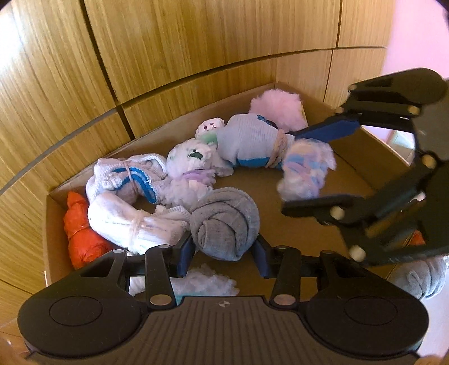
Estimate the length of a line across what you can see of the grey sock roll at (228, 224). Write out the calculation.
Real size ≈ 4.3 cm
Endpoints: (190, 224), (259, 224)
Size in the image = 259 − 190 = 69 px
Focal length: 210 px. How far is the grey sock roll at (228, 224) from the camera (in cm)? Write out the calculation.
Distance = focal length × real size / size in the image = 210 × 4.3 / 69 = 13.1 cm
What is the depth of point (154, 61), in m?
0.151
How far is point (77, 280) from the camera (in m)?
0.058
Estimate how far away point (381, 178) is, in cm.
17.2
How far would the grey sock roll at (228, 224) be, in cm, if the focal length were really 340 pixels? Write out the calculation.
Distance = focal length × real size / size in the image = 340 × 4.3 / 69 = 21.2 cm
